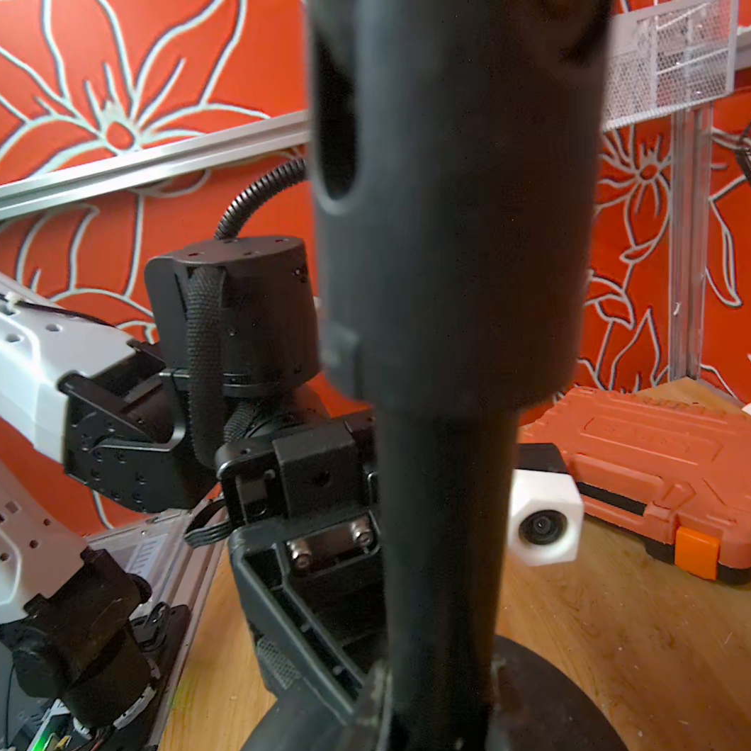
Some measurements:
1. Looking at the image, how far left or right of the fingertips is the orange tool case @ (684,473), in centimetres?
right by 23.8 centimetres
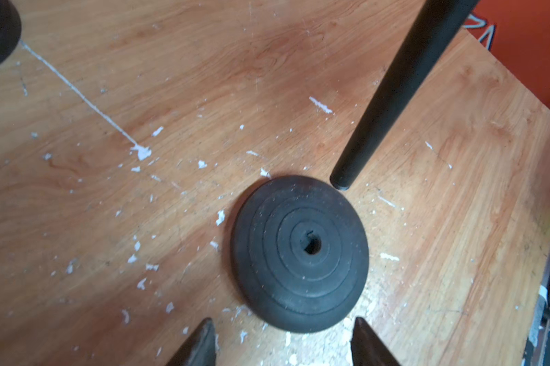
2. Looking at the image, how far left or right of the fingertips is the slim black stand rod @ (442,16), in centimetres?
right by 5.5 centimetres
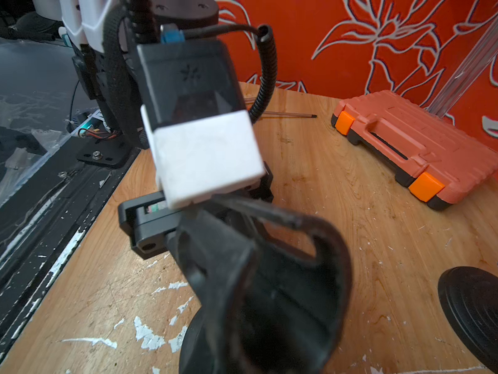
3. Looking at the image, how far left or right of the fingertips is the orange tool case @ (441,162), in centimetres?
right by 32.3 centimetres
